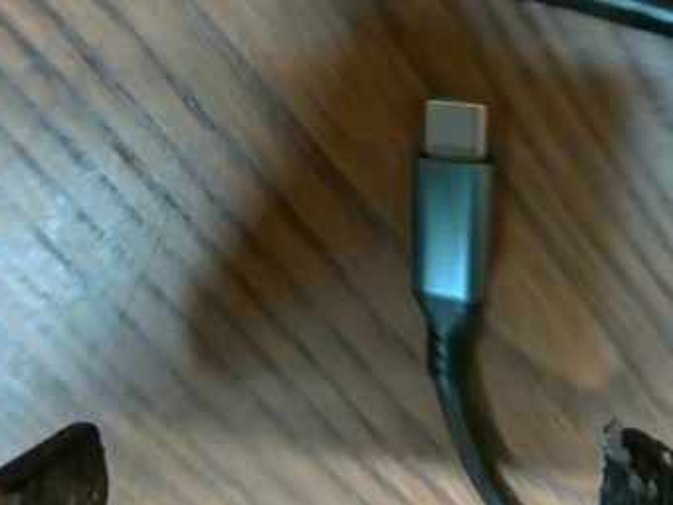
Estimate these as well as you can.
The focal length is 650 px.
Point [420, 236] closer than point [56, 367]?
(1) Yes
(2) No
1

between point [18, 412] and point [187, 242] which is further from camera
(1) point [187, 242]
(2) point [18, 412]
2

Is point [487, 202] more distant from the camera than 19 centimeters?
(1) Yes
(2) No
2

Between point [487, 202] and point [420, 236], how far is it?
(1) 1.1 centimeters
(2) 2.1 centimeters
1

How far off is point [163, 494] from whoever took this picture?
(1) 19.4 centimeters
(2) 8.6 centimeters
(3) 29.2 centimeters
(4) 12.9 centimeters
4

